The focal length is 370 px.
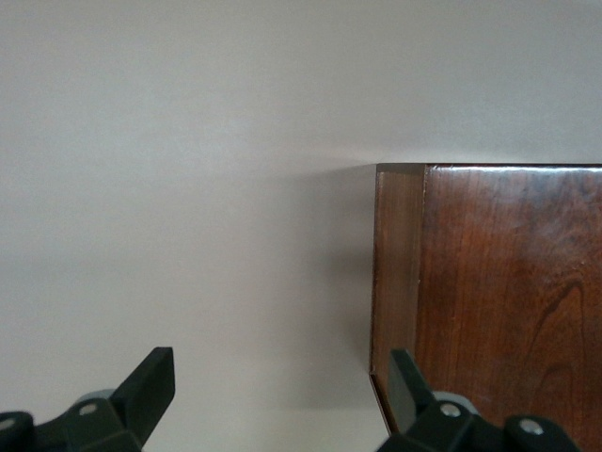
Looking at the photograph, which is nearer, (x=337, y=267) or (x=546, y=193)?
(x=546, y=193)

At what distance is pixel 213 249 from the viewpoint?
56.5cm

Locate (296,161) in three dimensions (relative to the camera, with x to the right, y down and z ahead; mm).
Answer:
(-11, -102, 545)

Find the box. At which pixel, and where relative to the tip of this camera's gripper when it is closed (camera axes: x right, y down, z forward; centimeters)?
(508,301), offset (21.4, 0.9, 19.7)

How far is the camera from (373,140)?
541 mm

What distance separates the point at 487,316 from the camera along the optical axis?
36.3 centimetres

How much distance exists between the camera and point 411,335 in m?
0.378

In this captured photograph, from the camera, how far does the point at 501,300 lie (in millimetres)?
361

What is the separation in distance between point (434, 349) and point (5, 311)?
64.3 cm

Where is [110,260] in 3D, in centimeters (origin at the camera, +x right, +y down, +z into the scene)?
(-30.2, 4.7, 56.5)

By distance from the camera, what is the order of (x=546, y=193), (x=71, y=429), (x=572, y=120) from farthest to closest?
1. (x=572, y=120)
2. (x=546, y=193)
3. (x=71, y=429)

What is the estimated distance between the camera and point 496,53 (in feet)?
1.715

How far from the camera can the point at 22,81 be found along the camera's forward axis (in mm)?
519

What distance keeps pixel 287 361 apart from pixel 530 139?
0.512m

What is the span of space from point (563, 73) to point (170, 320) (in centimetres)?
70.5

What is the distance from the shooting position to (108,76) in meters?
0.520

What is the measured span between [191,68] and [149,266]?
0.304 metres
